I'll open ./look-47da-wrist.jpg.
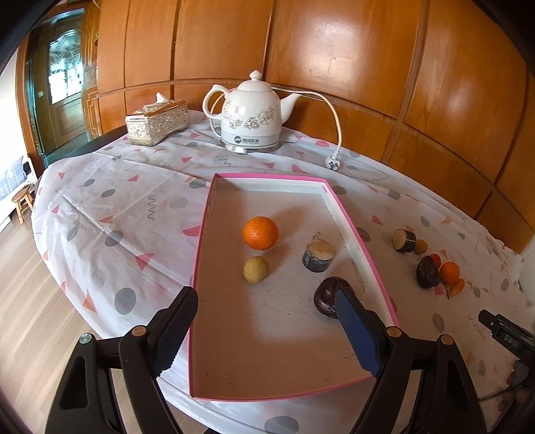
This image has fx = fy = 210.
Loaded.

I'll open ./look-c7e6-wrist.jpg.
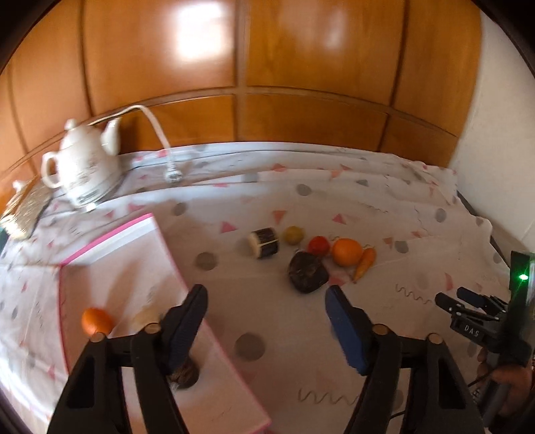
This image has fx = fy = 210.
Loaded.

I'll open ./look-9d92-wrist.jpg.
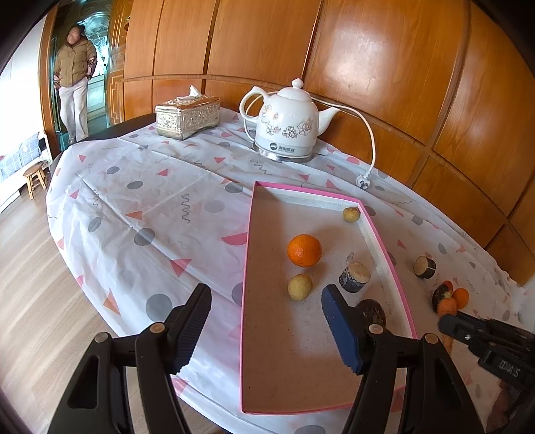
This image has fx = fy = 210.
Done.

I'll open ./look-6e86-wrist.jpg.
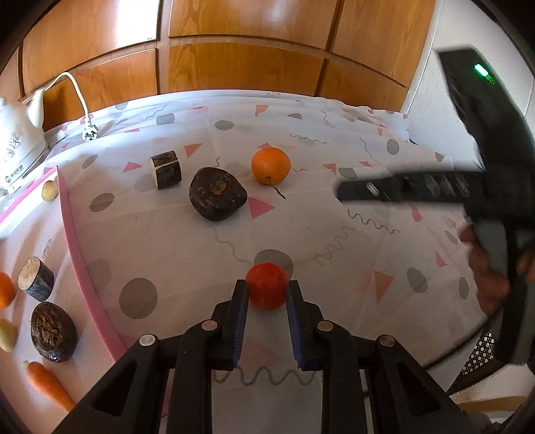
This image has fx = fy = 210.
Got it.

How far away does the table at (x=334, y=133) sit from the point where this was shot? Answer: 326 mm
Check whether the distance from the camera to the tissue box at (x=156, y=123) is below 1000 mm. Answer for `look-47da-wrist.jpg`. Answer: Yes
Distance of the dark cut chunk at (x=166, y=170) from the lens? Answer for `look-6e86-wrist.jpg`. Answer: 172 mm
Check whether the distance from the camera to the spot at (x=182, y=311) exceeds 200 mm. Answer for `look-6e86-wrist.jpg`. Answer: No
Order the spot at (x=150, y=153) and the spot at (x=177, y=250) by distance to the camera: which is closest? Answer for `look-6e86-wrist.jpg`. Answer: The spot at (x=177, y=250)
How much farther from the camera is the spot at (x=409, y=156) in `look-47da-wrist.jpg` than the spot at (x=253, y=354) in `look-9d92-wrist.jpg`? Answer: 265 mm
